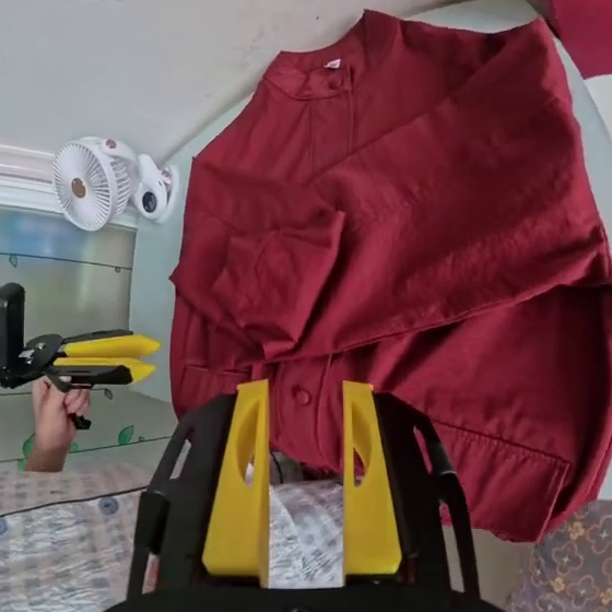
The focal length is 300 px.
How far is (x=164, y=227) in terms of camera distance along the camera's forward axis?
2.304 feet

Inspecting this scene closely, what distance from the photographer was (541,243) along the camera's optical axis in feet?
0.674

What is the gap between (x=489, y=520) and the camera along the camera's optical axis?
7.89 inches

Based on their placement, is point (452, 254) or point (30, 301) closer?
point (452, 254)

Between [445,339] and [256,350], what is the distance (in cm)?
22.4

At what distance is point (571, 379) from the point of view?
18.7cm

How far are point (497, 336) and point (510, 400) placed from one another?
0.185ft

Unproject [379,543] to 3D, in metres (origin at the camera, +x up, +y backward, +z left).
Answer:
(-0.051, -0.052, -0.017)

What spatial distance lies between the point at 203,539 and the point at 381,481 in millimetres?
48

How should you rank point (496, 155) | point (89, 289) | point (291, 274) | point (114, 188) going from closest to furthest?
point (496, 155)
point (291, 274)
point (114, 188)
point (89, 289)

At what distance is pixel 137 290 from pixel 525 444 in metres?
0.878

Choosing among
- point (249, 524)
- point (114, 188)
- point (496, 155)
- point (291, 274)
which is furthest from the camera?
point (114, 188)

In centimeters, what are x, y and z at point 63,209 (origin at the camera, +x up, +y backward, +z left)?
(25.1, -55.8, 53.5)

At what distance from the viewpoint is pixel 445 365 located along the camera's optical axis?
0.255 m

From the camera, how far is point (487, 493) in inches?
8.19

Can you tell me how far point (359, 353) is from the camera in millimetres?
305

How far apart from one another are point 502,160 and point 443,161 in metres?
0.064

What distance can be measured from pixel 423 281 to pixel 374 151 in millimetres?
172

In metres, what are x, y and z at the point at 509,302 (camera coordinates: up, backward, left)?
(0.011, -0.218, -0.164)

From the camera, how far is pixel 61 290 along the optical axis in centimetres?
69.0

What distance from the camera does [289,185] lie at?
40.5cm

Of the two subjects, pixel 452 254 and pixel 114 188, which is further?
pixel 114 188

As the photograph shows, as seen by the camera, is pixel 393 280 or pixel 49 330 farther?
pixel 49 330
